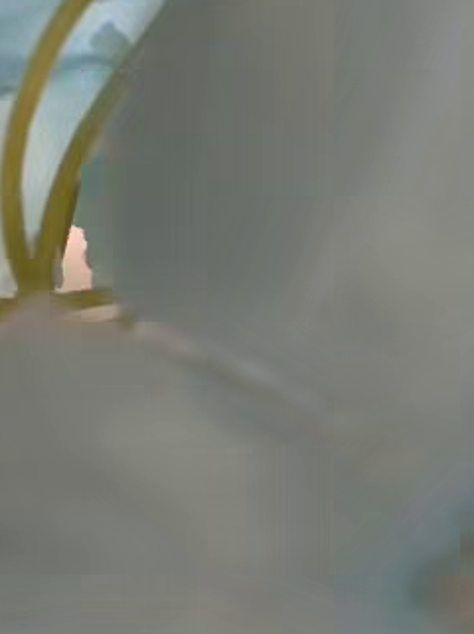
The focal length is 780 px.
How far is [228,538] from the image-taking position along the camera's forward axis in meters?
0.206

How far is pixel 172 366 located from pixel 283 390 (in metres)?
0.031

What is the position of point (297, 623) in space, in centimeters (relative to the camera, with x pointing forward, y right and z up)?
(20.3, 1.6, -8.0)

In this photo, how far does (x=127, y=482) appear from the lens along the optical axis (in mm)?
204

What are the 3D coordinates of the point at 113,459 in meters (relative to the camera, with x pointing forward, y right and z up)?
(0.204, -0.033, -0.038)

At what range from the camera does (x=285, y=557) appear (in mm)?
207

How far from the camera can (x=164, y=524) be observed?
0.669 ft

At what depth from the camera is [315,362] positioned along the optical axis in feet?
0.706

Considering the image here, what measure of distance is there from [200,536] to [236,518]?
1.1 cm

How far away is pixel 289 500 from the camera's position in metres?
0.210

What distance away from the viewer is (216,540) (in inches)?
8.09

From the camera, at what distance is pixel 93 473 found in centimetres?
20.3

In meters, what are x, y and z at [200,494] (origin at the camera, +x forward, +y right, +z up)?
(0.207, -0.010, -0.048)

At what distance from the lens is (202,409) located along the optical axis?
0.697ft
